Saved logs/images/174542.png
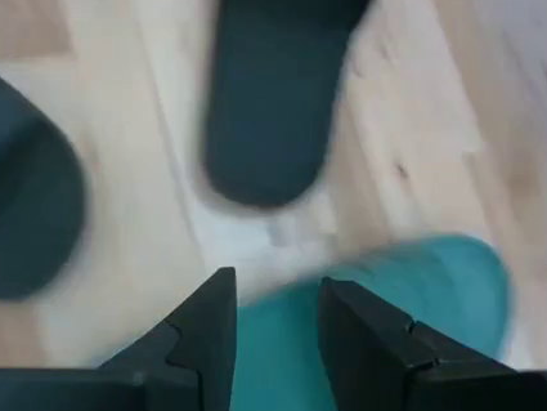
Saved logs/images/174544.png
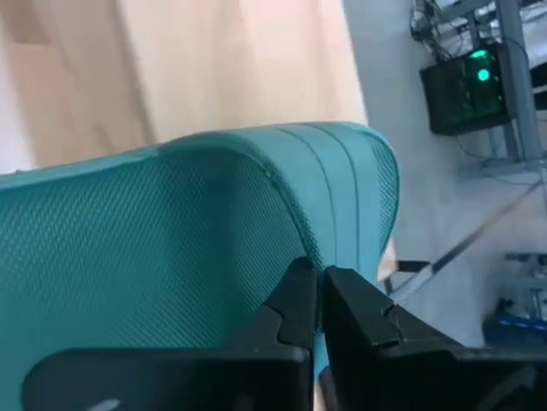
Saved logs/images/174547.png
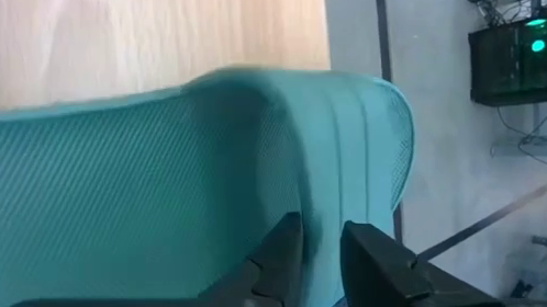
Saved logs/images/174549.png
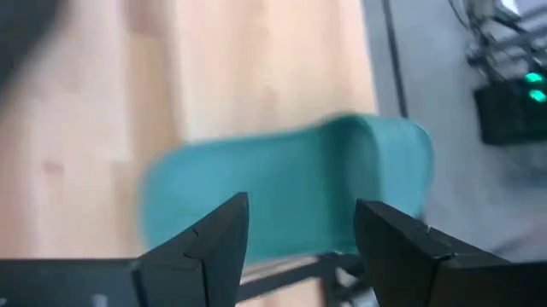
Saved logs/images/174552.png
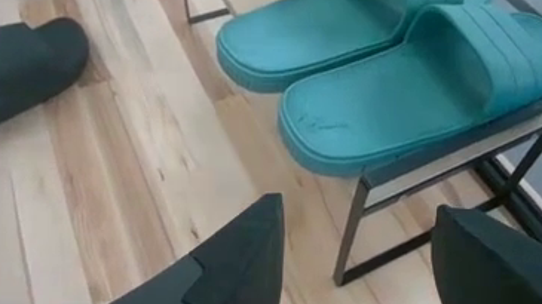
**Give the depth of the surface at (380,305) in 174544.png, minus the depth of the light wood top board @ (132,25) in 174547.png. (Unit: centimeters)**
-7 cm

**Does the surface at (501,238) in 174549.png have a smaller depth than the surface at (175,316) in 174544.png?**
No

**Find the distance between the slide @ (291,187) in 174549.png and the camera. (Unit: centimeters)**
20 cm

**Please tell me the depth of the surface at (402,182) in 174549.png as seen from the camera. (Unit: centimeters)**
20 cm

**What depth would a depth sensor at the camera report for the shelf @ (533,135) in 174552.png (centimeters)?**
37 cm

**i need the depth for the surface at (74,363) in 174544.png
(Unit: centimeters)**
4 cm

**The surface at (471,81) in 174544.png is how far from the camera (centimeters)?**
234 cm

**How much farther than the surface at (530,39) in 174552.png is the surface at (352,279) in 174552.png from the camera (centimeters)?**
9 cm

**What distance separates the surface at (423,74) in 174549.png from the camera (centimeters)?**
199 cm

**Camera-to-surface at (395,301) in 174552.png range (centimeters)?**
44 cm

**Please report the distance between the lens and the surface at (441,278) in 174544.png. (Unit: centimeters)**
247 cm

